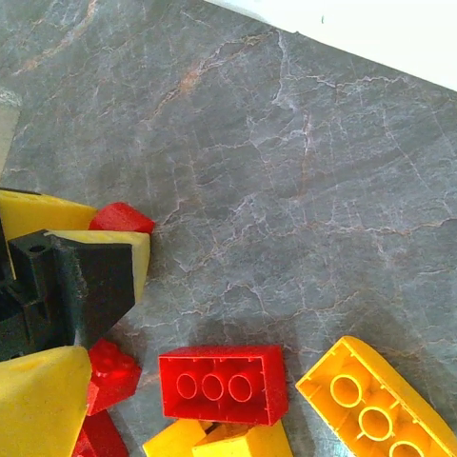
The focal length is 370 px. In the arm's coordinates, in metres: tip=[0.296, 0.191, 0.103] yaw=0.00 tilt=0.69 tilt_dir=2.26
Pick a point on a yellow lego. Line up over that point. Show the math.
Yellow lego: at (378, 414)
Spot straight below the gripper: (367, 312)
Offset right in the picture ≈ 0.008 m
Offset up in the picture ≈ -0.038 m
Picture right, in the arm's axes = (cos(yaw), sin(yaw)) = (cos(0.00), sin(0.00)) = (1.000, 0.000)
Picture up, in the arm's axes = (-sin(yaw), cos(yaw)) = (0.000, 1.000)
Move = offset right · picture right + offset up · picture up = 0.008 · (1.000, 0.000) + (-0.038) · (0.000, 1.000) = (0.008, -0.038) m
Goal = tip + move = (0.296, 0.191) + (0.008, -0.038) = (0.304, 0.153) m
Length of the move = √(0.008² + (-0.038)²) = 0.039 m
Lined up to begin with (within 0.02 m)? 0.039 ≥ 0.02, so no
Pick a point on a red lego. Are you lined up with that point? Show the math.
Red lego: at (210, 383)
Spot straight below the gripper: (367, 312)
Offset right in the picture ≈ -0.074 m
Offset up in the picture ≈ -0.037 m
Picture right, in the arm's axes = (cos(yaw), sin(yaw)) = (cos(0.00), sin(0.00)) = (1.000, 0.000)
Picture up, in the arm's axes = (-sin(yaw), cos(yaw)) = (0.000, 1.000)
Move = offset right · picture right + offset up · picture up = -0.074 · (1.000, 0.000) + (-0.037) · (0.000, 1.000) = (-0.074, -0.037) m
Goal = tip + move = (0.296, 0.191) + (-0.074, -0.037) = (0.222, 0.154) m
Length of the move = √((-0.074)² + (-0.037)²) = 0.083 m
Lined up (within 0.02 m)? 0.083 ≥ 0.02, so no
